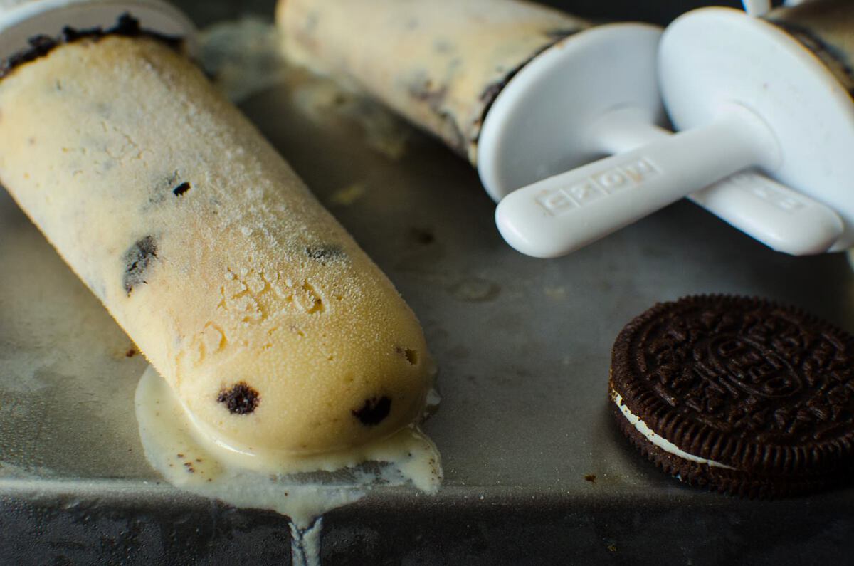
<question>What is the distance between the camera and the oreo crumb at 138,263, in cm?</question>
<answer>22.5</answer>
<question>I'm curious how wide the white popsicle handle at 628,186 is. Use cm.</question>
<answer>1.2</answer>
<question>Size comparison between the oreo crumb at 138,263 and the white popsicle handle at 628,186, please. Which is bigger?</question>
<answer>white popsicle handle</answer>
